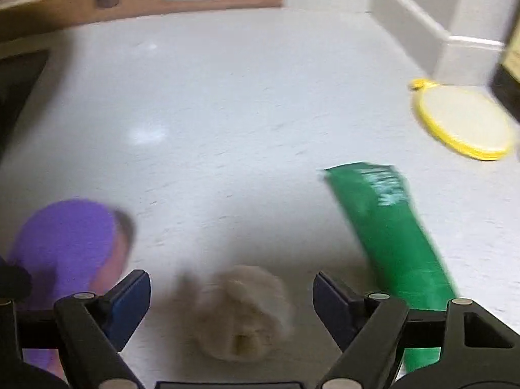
After a vertical flip (top swapped with bottom), which half of the image would the green wrapper located at <394, 234> be in, right or left? Right
From the camera's view, the space between the crumpled beige tissue wad located at <244, 316> and the green wrapper located at <394, 234> lies on which side of the green wrapper located at <394, 234>, left or right? Left
Suppose a cable pulls the yellow-rimmed lid located at <463, 125> and the green wrapper located at <394, 234> toward the lens at the same speed. Does the green wrapper located at <394, 234> arrive first? Yes
If the crumpled beige tissue wad located at <244, 316> were packed so it is in the same image column as the yellow-rimmed lid located at <463, 125>, would that mean pushing it left? No
If the camera focused exactly on the yellow-rimmed lid located at <463, 125>, would the crumpled beige tissue wad located at <244, 316> be blurred because it lies behind the focus or in front of the focus? In front of the focus
If you crop this photo a little at a time from the bottom edge, which of the crumpled beige tissue wad located at <244, 316> or the yellow-rimmed lid located at <463, 125> gets cut off first? The crumpled beige tissue wad
